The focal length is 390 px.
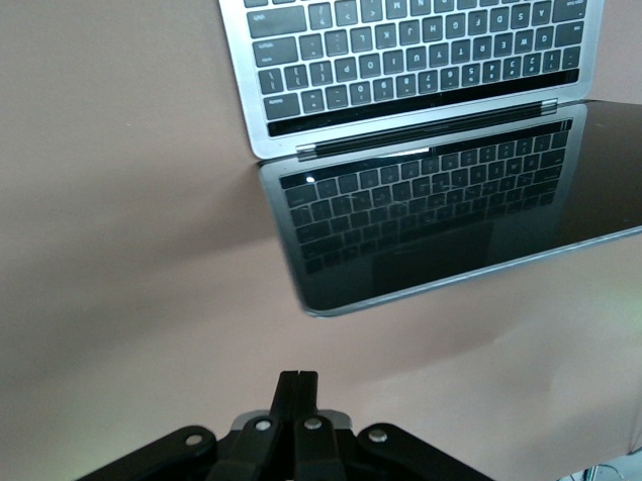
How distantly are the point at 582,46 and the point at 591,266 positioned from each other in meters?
0.241

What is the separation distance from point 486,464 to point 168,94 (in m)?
0.610

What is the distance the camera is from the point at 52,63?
0.254 m

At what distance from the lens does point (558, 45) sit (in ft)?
1.064

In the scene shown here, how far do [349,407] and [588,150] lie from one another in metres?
0.344

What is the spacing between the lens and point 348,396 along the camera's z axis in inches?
17.02

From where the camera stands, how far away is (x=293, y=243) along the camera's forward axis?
17.3 centimetres

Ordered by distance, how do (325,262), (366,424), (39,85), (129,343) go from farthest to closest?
1. (366,424)
2. (129,343)
3. (39,85)
4. (325,262)

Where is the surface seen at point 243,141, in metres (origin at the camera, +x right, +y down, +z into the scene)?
(-0.060, -0.075, 0.301)

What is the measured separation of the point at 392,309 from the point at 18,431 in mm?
367

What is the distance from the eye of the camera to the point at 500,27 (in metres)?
0.308

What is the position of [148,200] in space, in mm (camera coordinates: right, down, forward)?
(-133, -31, 302)

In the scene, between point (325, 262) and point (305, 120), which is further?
point (305, 120)

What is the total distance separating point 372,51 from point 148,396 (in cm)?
36.4

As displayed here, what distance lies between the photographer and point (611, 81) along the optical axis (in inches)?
13.93

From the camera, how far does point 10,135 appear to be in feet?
0.869

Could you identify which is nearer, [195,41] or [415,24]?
[195,41]

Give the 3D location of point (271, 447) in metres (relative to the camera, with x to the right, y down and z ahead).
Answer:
(-0.014, 0.056, 0.105)

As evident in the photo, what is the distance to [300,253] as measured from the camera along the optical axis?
164mm

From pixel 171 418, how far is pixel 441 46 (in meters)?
0.418

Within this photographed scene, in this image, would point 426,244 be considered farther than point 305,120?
No

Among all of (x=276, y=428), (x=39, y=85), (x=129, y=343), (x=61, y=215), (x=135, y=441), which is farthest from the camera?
(x=135, y=441)

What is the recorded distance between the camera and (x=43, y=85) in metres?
0.258
